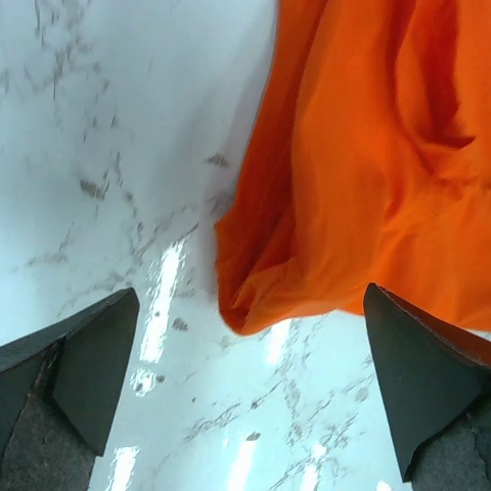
Operator check: the orange cloth at (409, 168) left or right of TCP?
[A] right
[B] left
Answer: [A] right
How far does the TCP still need to travel forward to reach the level of the orange cloth at (409, 168)?
[A] 4.3 inches
[B] 11.0 inches
[C] 6.8 inches
[D] 17.5 inches
Answer: [A] 4.3 inches
